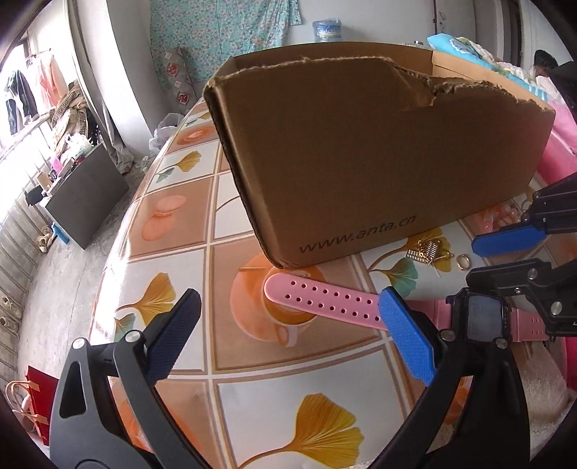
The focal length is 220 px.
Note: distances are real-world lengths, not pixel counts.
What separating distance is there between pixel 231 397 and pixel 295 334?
0.049 meters

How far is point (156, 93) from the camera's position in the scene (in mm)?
1389

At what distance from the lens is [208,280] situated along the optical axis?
13.5 cm

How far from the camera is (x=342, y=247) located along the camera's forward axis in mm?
129

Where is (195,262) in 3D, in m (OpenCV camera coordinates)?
(-0.067, 0.022, 0.146)

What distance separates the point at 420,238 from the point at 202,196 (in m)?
0.185

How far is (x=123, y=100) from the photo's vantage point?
1091 millimetres

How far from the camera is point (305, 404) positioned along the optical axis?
82 mm

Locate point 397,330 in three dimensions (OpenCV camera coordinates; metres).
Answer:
(0.047, 0.044, 0.082)

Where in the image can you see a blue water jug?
(328, 31)

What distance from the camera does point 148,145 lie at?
1.422 meters

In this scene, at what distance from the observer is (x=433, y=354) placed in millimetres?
55

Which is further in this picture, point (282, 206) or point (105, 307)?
point (105, 307)

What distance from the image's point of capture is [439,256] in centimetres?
12.2

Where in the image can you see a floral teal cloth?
(223, 33)

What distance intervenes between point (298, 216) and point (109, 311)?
0.168 metres

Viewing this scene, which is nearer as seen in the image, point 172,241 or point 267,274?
point 267,274

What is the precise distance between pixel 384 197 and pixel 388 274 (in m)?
0.047

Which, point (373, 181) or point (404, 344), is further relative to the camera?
point (373, 181)
